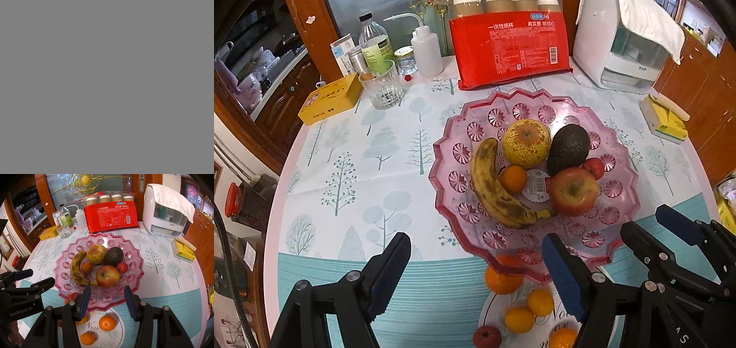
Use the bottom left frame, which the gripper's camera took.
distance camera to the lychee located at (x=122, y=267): 23 cm
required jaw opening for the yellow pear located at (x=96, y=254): 6 cm
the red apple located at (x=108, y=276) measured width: 7 cm
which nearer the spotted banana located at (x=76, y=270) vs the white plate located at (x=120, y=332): the white plate
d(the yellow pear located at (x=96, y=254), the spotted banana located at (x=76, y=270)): 8 cm
